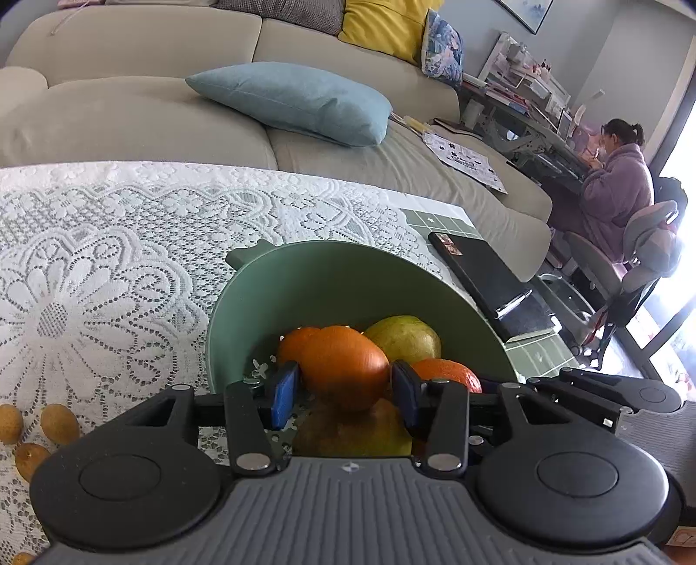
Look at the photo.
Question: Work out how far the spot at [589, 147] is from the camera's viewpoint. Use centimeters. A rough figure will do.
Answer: ~152 cm

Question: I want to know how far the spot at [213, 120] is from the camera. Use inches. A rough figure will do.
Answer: ~21 in

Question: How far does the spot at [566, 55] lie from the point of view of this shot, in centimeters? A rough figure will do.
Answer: ~134 cm

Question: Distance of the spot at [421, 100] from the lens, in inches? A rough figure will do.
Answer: ~48 in

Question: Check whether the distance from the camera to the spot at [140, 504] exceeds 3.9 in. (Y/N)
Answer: N

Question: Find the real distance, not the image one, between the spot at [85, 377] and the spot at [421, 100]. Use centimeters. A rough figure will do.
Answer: ~147 cm

